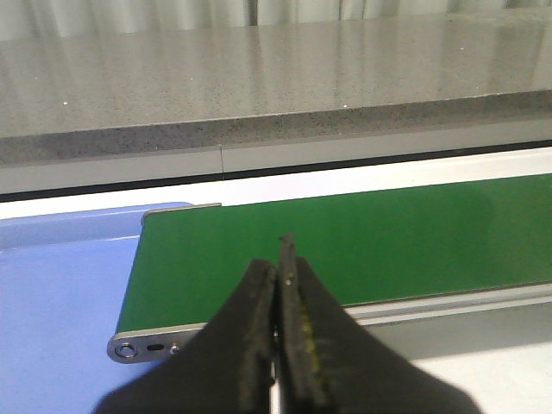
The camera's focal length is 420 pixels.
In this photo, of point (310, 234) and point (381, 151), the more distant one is point (381, 151).
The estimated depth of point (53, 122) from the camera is 567 millimetres.
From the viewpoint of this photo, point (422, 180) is 591 millimetres away.
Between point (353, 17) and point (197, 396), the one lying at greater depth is point (353, 17).
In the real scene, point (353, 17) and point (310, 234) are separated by 913 millimetres, point to point.
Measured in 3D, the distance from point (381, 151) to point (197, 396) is 600 millimetres.
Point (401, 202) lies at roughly 422 millimetres from the camera.
